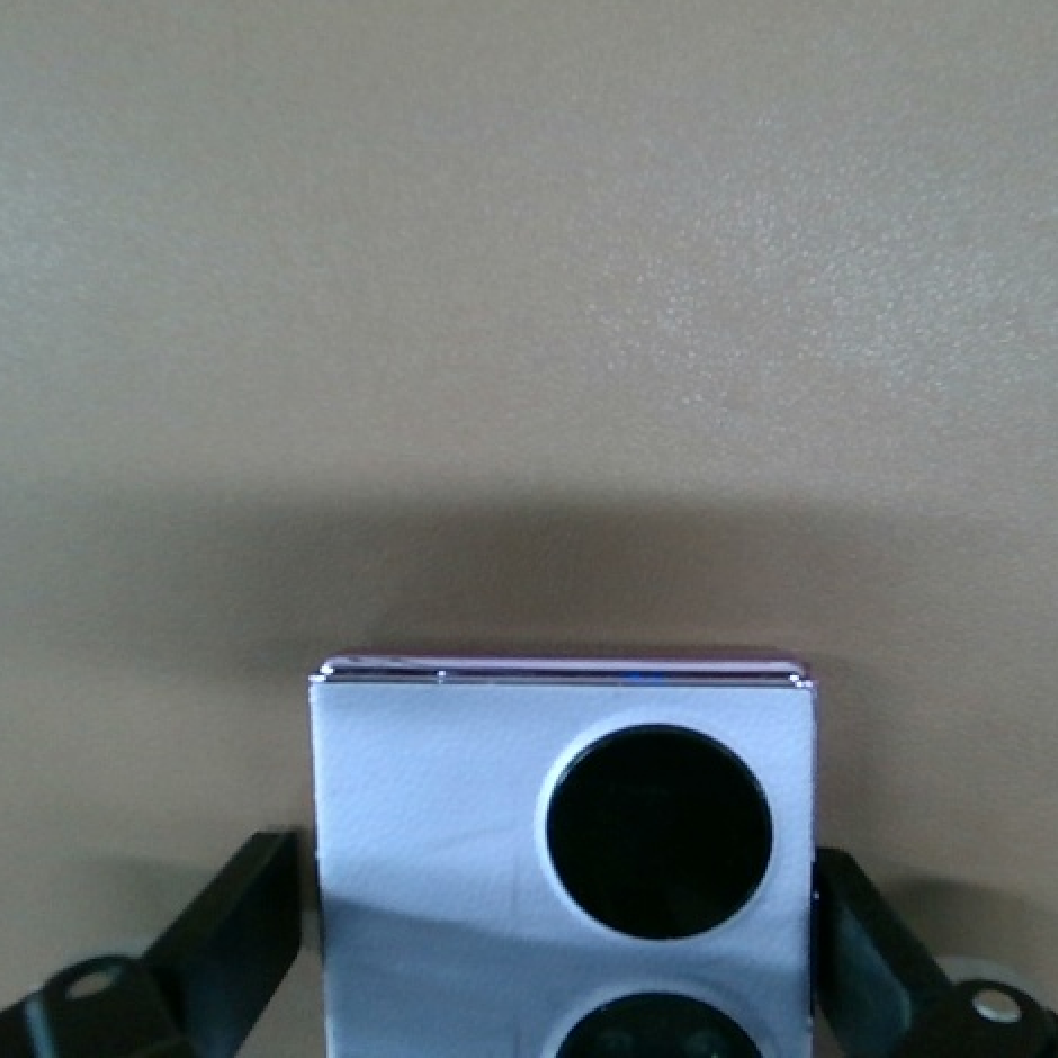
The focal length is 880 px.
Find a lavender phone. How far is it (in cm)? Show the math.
Position in the image: (566, 856)
Opposite edges: (318, 855), (811, 855)
Span in pixels = 811 - 318 = 493 px
Physical span ~ 7.1 cm
Distance = focal length * physical span / span in pixels = 880 * 7.1 / 493 = 12.7 cm
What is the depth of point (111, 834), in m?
0.15
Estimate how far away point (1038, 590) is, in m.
0.13
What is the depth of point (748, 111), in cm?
12.7
